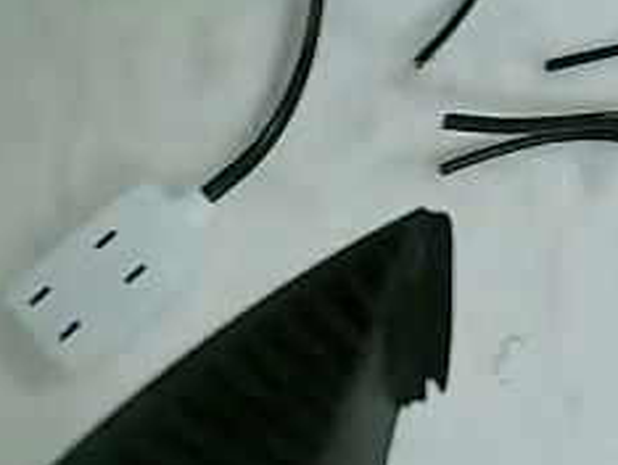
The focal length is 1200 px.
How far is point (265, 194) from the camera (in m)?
0.337
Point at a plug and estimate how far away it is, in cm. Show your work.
Location: (109, 284)
Endpoints: (76, 230), (151, 323)
Span in the image = √((151 − 76)² + (323 − 230)²) = 119 px
Actual span ≈ 3.2 cm
Depth = focal length × actual span ÷ span in the image = 1200 × 3.2 ÷ 119 = 32.3 cm
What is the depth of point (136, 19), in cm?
35.0
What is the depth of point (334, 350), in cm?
11.0
